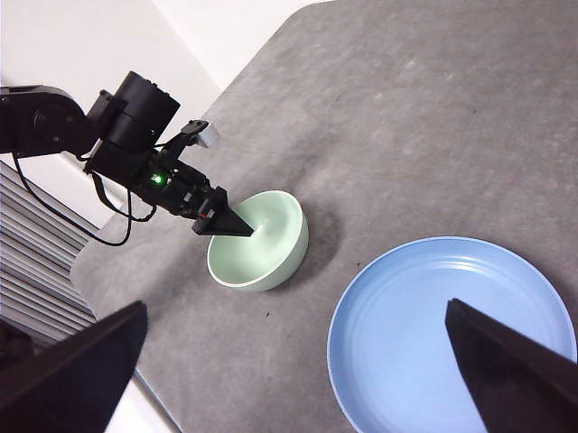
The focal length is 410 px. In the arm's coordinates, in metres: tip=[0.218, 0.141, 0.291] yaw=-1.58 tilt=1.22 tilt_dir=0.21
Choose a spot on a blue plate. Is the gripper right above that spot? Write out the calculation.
Blue plate: at (415, 334)
Where the gripper would land: below the image
Offset right in the image ≈ -0.022 m
Offset up in the image ≈ 0.122 m
Image right, in the arm's axes = (cos(yaw), sin(yaw)) = (cos(-1.58), sin(-1.58)) = (-0.009, -1.000)
Image up, in the arm's axes = (-sin(yaw), cos(yaw)) = (1.000, -0.009)
Move = offset right × image right + offset up × image up = -0.022 × (-0.009, -1.000) + 0.122 × (1.000, -0.009) = (0.122, 0.021) m
New position = tip + move = (0.218, 0.141) + (0.122, 0.021) = (0.340, 0.162) m
Length of the move = √(0.122² + 0.021²) = 0.124 m
Lined up (within 0.02 m)? 0.124 ≥ 0.02, so no
